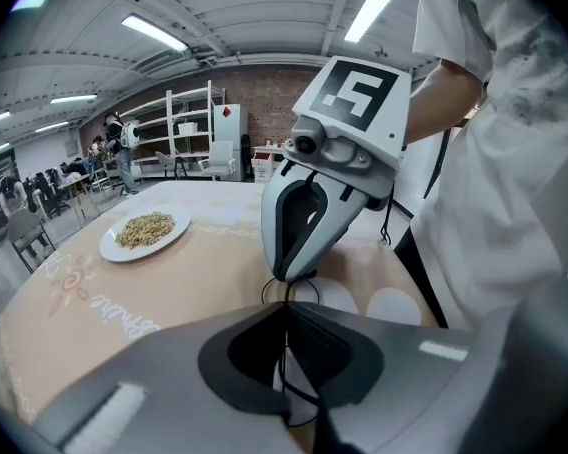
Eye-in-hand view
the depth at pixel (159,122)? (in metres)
2.457 m.
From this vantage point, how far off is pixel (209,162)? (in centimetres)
254.8 cm.
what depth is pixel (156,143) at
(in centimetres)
274.8 cm.
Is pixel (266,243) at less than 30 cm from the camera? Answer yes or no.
Yes.
